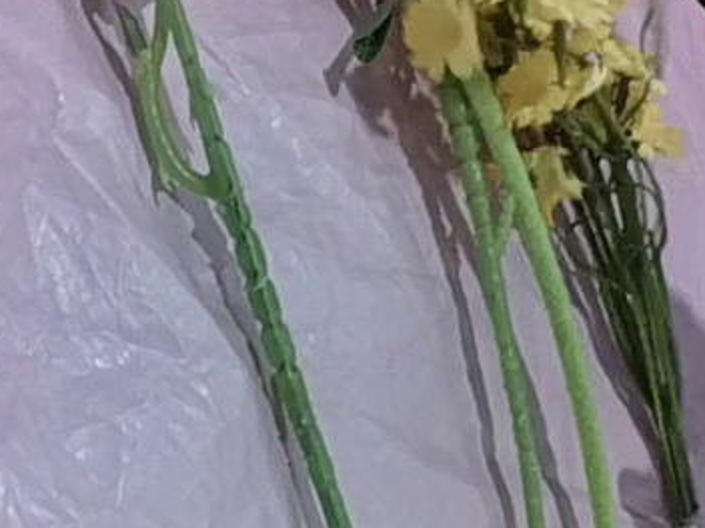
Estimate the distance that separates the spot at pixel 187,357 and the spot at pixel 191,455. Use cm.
Taking depth into account, the spot at pixel 187,357 and the spot at pixel 191,455 are 1.9 cm apart.
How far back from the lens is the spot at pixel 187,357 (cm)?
The spot at pixel 187,357 appears at a camera distance of 12.9 cm.
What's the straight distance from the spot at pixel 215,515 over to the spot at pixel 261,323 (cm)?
The segment joining the spot at pixel 215,515 and the spot at pixel 261,323 has a length of 3.9 cm.
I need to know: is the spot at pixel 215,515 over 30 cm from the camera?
no
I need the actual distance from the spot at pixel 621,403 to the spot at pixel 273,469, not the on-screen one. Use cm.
The 3D distance between the spot at pixel 621,403 and the spot at pixel 273,469 comes to 13.5 cm.
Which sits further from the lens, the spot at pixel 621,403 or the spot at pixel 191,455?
Comparing the spot at pixel 191,455 with the spot at pixel 621,403, the object at greater depth is the spot at pixel 621,403.
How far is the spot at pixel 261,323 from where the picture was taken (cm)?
Measured from the camera, the spot at pixel 261,323 is 13.6 cm away.
